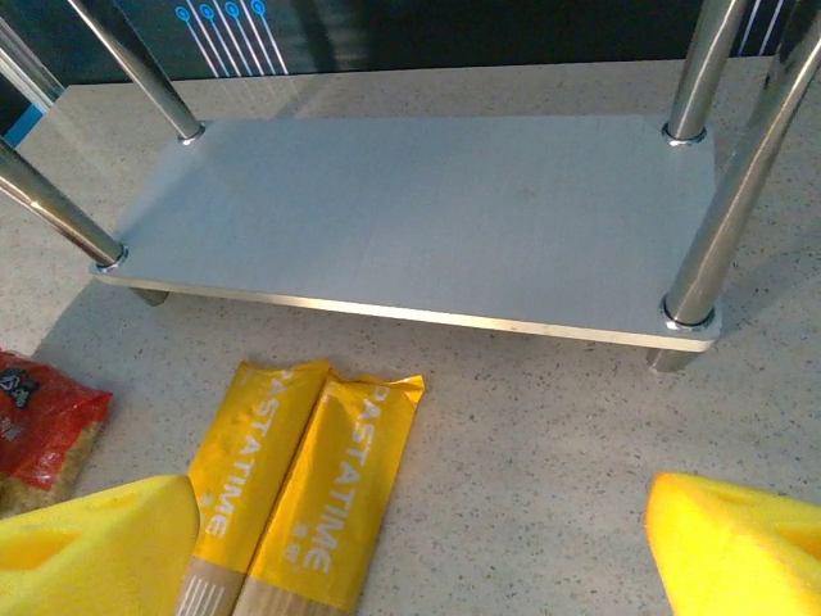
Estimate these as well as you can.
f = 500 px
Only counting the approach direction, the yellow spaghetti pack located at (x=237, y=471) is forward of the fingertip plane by 19.8 centimeters.
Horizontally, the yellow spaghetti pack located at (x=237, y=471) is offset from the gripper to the left.
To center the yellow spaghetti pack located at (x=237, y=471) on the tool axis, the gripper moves 12.5 centimeters left and 18.3 centimeters down.
